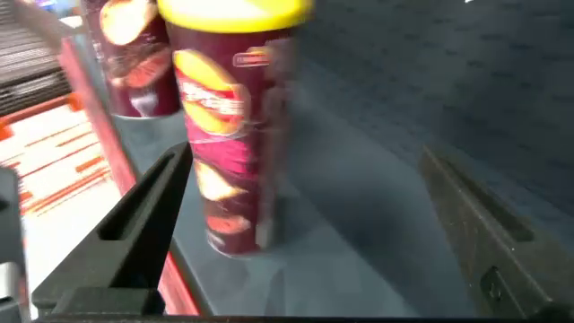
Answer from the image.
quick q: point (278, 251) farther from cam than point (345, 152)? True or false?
False
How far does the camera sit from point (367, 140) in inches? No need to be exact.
Around 17 in.
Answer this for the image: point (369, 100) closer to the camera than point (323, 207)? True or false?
False
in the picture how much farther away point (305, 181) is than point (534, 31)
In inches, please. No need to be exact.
Roughly 4 in farther from the camera.
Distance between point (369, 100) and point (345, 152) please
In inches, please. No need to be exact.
roughly 3 in
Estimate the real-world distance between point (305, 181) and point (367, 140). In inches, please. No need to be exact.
Straight line: 5 in.
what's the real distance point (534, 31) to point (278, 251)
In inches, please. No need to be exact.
About 12 in, straight-line.
